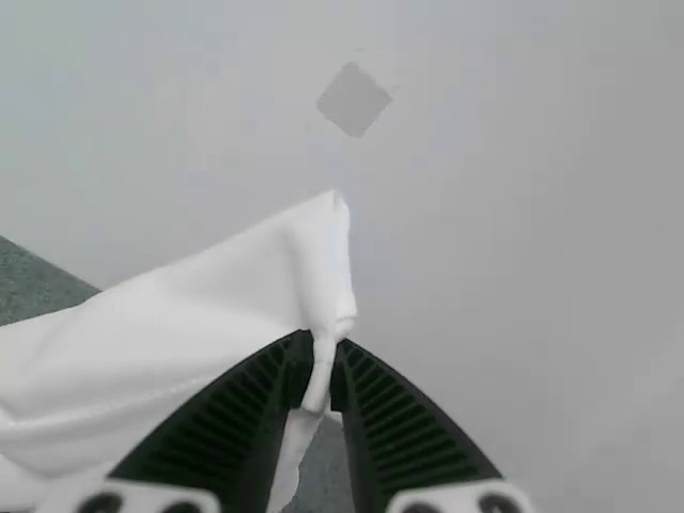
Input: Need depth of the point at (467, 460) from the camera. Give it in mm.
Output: Roughly 86 mm.
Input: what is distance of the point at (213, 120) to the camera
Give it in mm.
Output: It's 506 mm away.
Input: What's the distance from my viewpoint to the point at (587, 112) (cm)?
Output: 49.4 cm, roughly.
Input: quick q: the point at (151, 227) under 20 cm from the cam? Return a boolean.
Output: False
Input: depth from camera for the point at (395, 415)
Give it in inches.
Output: Roughly 3.9 in from the viewpoint.
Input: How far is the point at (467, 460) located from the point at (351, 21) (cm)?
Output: Best guess: 46.3 cm.
